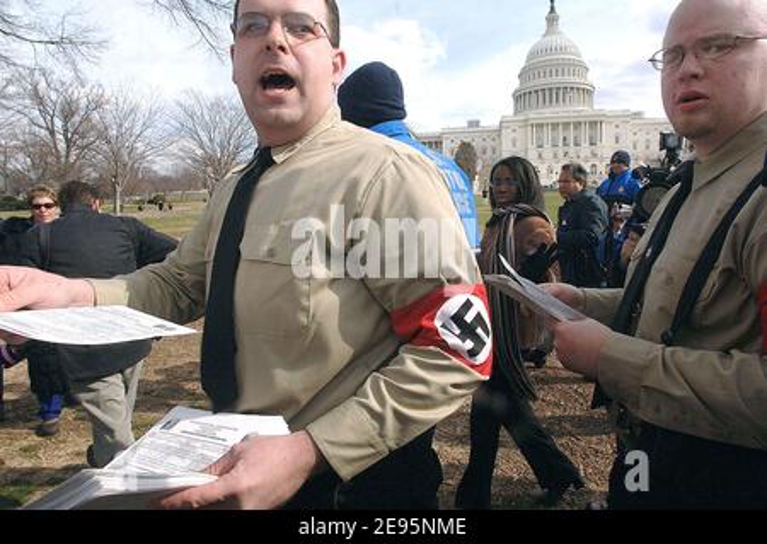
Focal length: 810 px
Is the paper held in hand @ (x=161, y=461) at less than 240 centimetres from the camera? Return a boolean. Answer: true
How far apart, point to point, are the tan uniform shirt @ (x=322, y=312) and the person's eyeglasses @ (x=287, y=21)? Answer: 44.1 centimetres
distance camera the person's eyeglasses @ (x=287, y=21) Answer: 121.5 centimetres
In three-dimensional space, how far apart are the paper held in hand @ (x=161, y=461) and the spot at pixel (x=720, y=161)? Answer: 95.2 centimetres
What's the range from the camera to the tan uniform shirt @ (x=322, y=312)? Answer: 114.8 centimetres
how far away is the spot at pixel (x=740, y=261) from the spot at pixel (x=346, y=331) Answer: 57.8 centimetres
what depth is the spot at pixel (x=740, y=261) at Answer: 117.6 centimetres
